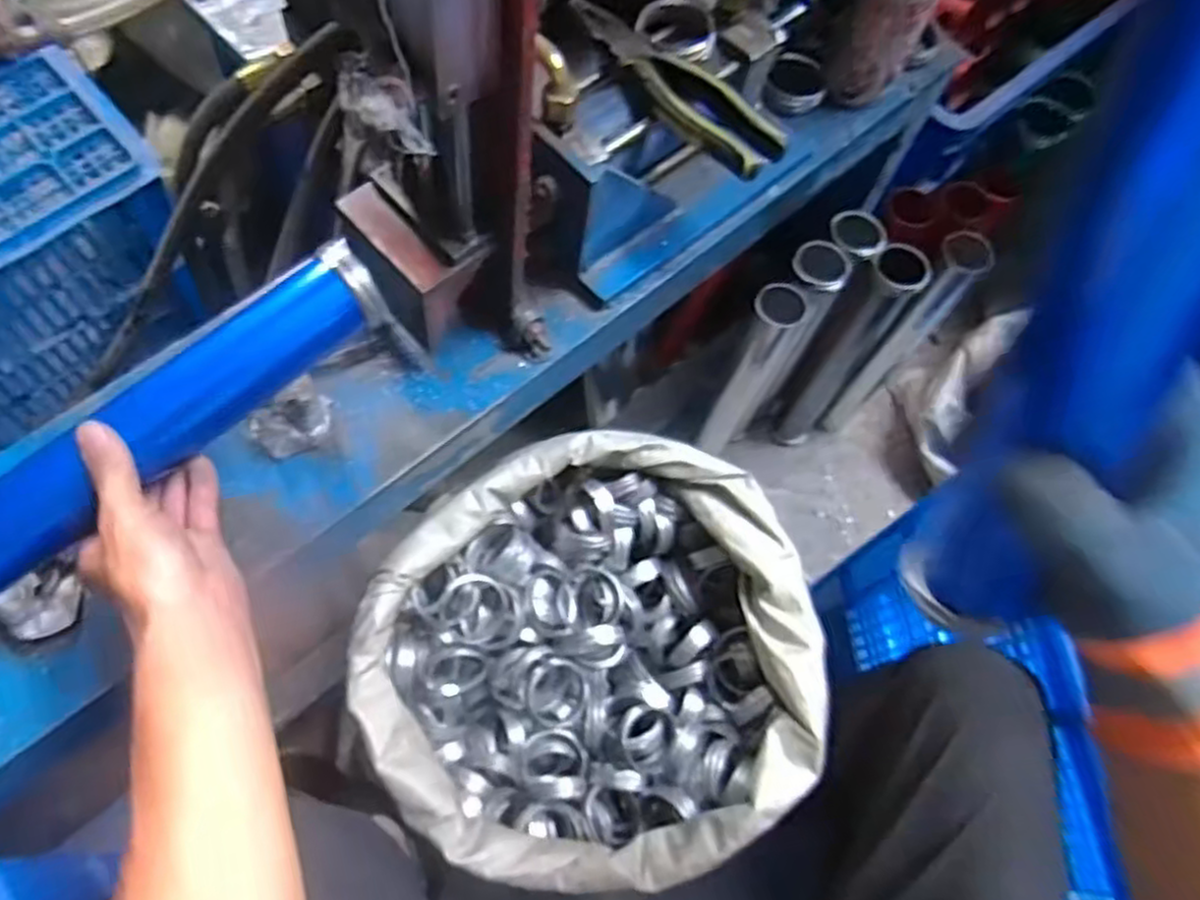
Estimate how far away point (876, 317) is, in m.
0.903
